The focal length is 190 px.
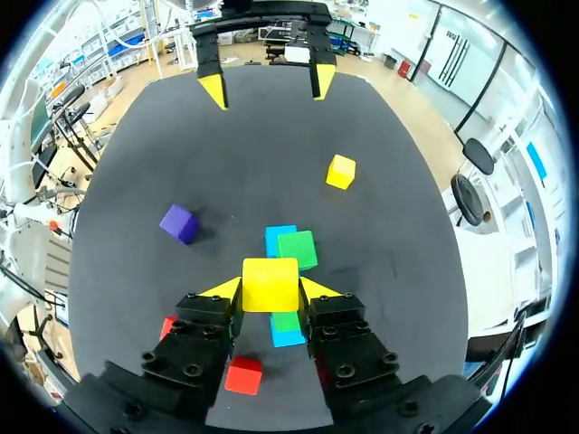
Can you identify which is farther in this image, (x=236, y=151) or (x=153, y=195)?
(x=236, y=151)

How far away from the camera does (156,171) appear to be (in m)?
0.244

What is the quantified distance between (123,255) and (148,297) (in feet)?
0.225

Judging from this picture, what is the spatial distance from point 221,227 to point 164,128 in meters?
0.235

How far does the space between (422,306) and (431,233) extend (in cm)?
12.0

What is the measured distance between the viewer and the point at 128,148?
0.263 meters

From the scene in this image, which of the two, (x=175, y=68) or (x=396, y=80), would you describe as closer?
(x=175, y=68)

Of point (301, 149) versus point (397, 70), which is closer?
point (301, 149)

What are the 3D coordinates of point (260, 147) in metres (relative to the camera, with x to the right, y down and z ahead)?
(-0.026, -0.094, 0.275)

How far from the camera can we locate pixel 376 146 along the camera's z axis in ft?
0.996

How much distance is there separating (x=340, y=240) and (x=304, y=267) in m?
0.092

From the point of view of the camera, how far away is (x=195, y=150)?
0.265 m

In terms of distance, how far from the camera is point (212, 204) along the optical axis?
22.8cm

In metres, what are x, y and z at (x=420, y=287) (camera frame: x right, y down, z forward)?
(0.199, 0.108, 0.195)

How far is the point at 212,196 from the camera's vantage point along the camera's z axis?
0.763 feet

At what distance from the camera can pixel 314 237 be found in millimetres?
220

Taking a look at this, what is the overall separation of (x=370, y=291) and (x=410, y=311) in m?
0.076

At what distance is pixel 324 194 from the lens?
0.809 ft

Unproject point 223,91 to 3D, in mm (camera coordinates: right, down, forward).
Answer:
(-48, -106, 142)

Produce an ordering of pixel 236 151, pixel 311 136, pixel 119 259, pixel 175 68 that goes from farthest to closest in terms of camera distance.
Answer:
pixel 175 68
pixel 311 136
pixel 236 151
pixel 119 259

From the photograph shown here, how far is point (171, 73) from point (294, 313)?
310.0 centimetres

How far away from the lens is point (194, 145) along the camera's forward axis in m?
0.270

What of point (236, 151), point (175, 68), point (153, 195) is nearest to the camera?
point (153, 195)
